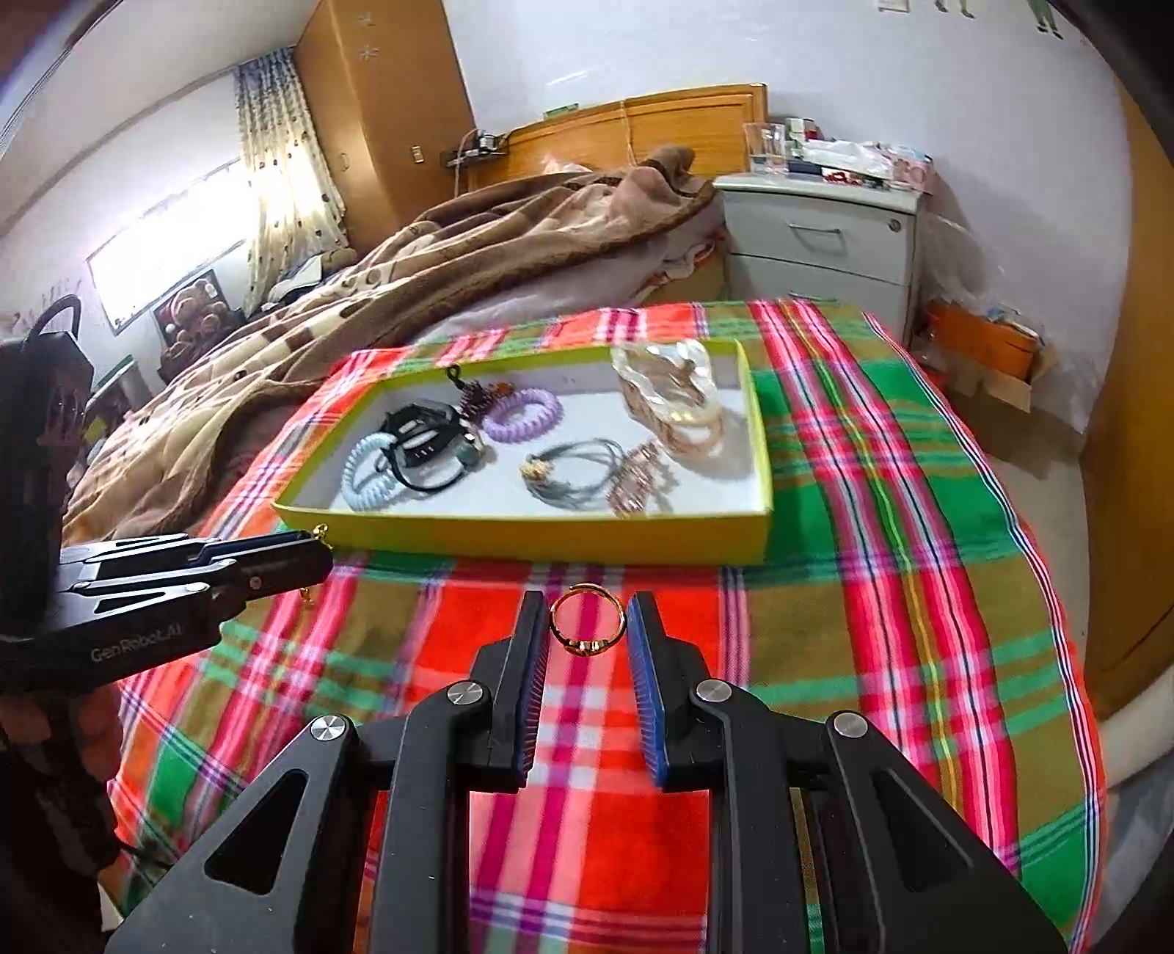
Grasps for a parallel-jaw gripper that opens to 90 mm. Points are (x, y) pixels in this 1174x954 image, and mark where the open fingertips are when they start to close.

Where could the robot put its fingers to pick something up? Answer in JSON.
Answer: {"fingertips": [[619, 420], [719, 383]]}

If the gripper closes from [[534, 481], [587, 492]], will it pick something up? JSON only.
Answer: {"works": false, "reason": "too_narrow"}

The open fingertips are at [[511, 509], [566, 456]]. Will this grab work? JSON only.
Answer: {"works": true}

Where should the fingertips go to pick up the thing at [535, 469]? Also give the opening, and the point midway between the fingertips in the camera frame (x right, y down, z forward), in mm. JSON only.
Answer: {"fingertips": [[508, 520], [579, 456]], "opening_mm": 55, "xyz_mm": [-20, -3, 237]}

